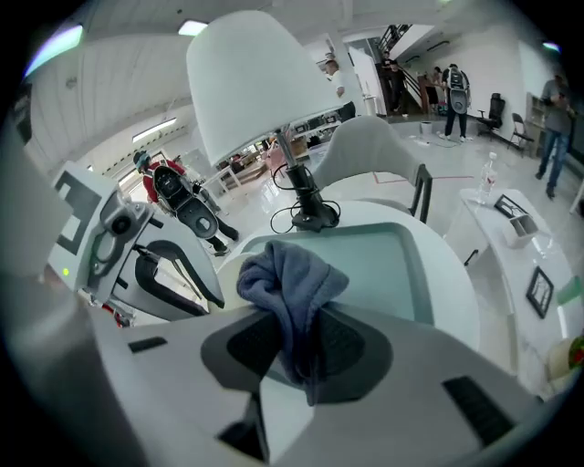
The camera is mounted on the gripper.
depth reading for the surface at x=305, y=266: 0.100 metres.
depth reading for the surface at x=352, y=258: 0.202 metres.
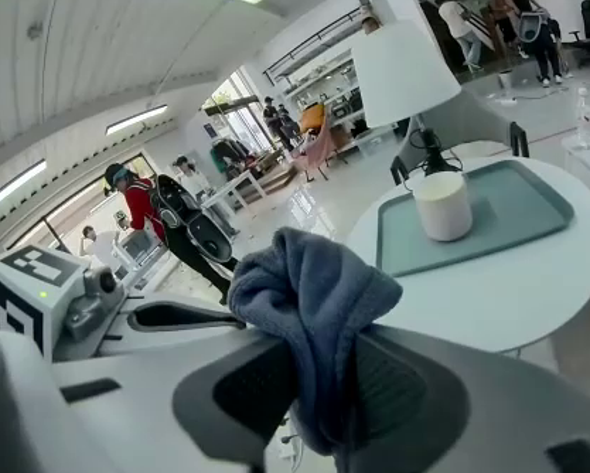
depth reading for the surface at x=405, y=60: 0.263 metres.
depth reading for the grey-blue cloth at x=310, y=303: 0.097 metres.
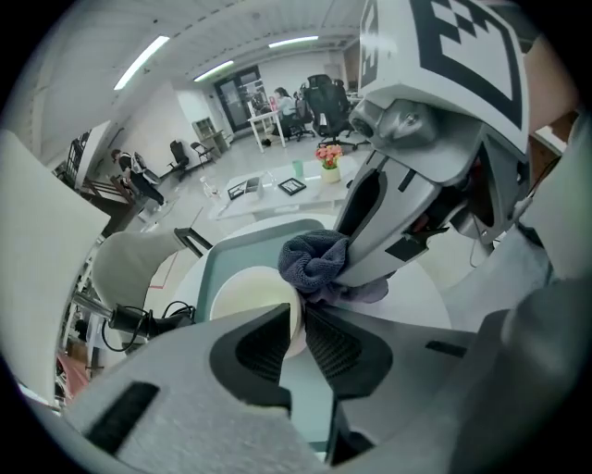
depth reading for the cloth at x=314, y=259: 0.089 metres.
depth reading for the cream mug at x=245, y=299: 0.121 metres.
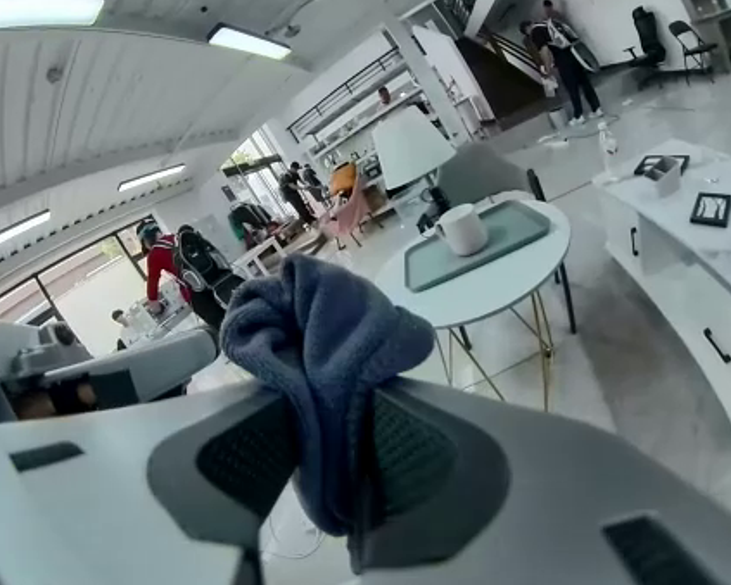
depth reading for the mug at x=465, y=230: 0.519 metres.
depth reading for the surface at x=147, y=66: 1.227 metres.
